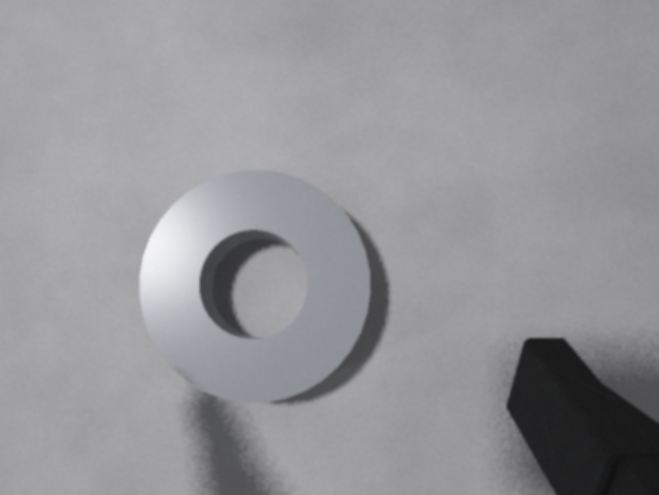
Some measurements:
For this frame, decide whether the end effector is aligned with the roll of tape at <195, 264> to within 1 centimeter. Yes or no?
no

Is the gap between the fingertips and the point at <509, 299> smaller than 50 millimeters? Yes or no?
no

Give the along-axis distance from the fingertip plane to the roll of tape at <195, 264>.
3.1 inches

